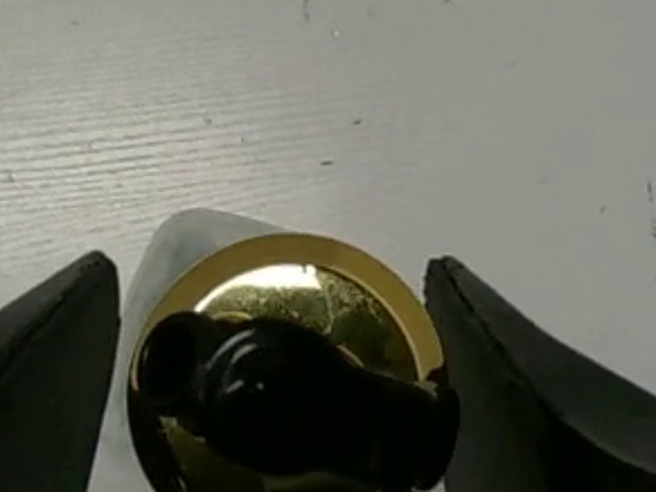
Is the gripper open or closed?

Open

Does the point @ (296, 303) or pixel (508, 154) sit farther from the camera? Tell me briefly.

It's pixel (508, 154).

Let me know the depth of pixel (582, 93). Tell me briefly.

Somewhere near 15.3 inches.

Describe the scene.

Two dark gripper fingers reach in from the left and right over a pale surface with small dark marks. Between them is a round, shiny gold piece with a glossy black part across it. Something pale and translucent is visible behind or beneath it.

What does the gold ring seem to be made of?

It looks like shiny metal or plastic with a metallic finish.

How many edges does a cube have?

A cube has 12 edges.

